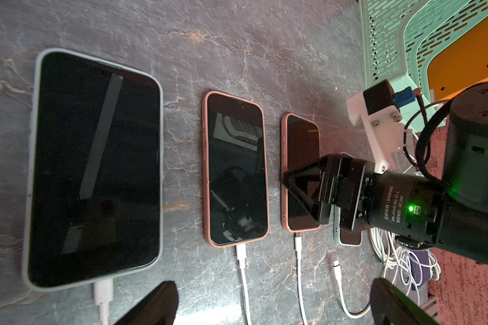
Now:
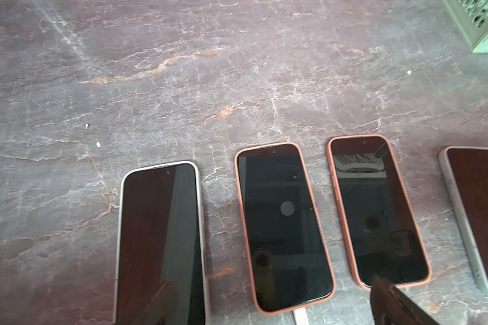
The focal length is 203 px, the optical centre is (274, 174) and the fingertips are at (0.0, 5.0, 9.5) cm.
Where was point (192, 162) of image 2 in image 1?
[154, 78]
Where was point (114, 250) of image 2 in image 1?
[26, 157]
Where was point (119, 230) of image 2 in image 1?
[35, 128]
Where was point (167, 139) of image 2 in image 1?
[115, 29]
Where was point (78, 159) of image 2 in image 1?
out of view
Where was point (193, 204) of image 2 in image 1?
[153, 128]
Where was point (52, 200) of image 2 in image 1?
out of view
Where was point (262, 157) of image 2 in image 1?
[229, 107]
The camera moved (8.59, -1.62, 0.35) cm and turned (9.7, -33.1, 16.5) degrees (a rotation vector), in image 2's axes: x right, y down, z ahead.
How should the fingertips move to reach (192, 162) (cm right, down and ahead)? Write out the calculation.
Match in image 1: (154, 78)
Lens distortion: small
Without the rotation = (154, 78) rotated by (-9.7, 33.1, -16.5) degrees = (271, 144)
Parallax in x = 271 - 192 = 79 px
Pixels from centre = 271 - 274 = -3 px
Depth = (focal length * move right - pixels from centre * move ahead) / parallax = (203 * 8.59 - (-3) * 0.35) / 79 = (1743.77 - (-1.05)) / 79 = 1744.82 / 79 = 22.1 cm
Right of the camera = (x - centre x) * depth / focal length = (192 - 274) * 22.1 / 203 = -8.9 cm
Down from the camera = (y - centre y) * depth / focal length = (162 - 174) * 22.1 / 203 = -1.3 cm
Offset = (right, down, depth) - fingertips = (-8.9, -1.3, 22.1) - (0.0, 5.0, 9.5) = (-8.9, -6.3, 12.6) cm
Is that point where the fingertips would close? no
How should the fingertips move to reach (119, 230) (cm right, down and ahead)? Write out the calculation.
Match in image 1: (35, 128)
Lens distortion: small
Without the rotation = (35, 128) rotated by (-9.7, 33.1, -16.5) degrees = (215, 206)
Parallax in x = 215 - 119 = 96 px
Pixels from centre = 215 - 274 = -59 px
Depth = (focal length * move right - pixels from centre * move ahead) / parallax = (203 * 8.59 - (-59) * 0.35) / 96 = (1743.77 - (-20.65)) / 96 = 1764.42 / 96 = 18.4 cm
Right of the camera ~ -14.1 cm
Down from the camera ~ 4.8 cm
Offset = (right, down, depth) - fingertips = (-14.1, 4.8, 18.4) - (0.0, 5.0, 9.5) = (-14.1, -0.2, 8.9) cm
Is that point where the fingertips would close? no
